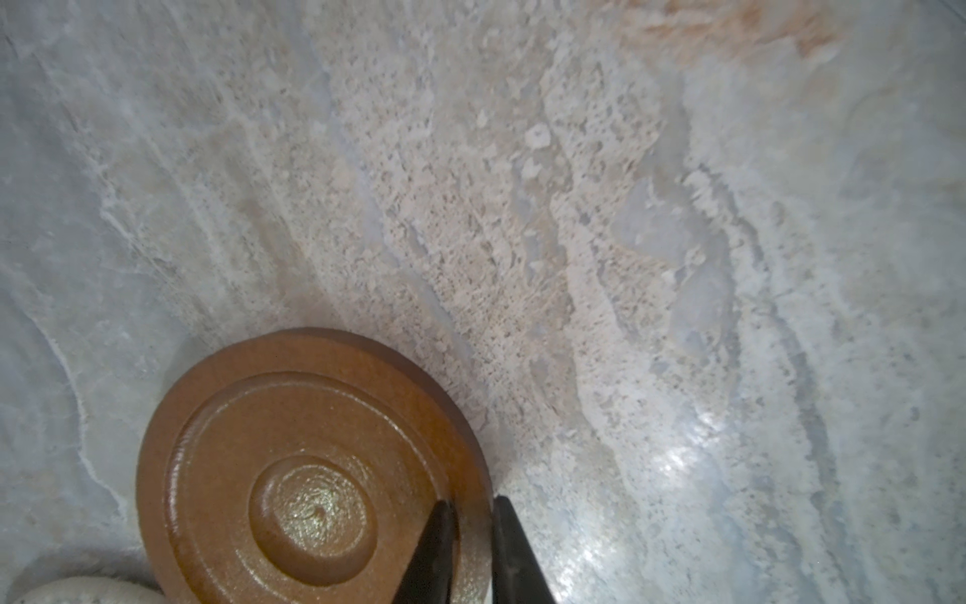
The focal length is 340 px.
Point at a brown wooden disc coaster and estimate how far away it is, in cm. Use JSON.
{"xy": [307, 447], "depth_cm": 9.9}
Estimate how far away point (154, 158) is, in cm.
10.0
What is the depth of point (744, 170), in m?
0.085
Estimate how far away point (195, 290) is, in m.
0.104
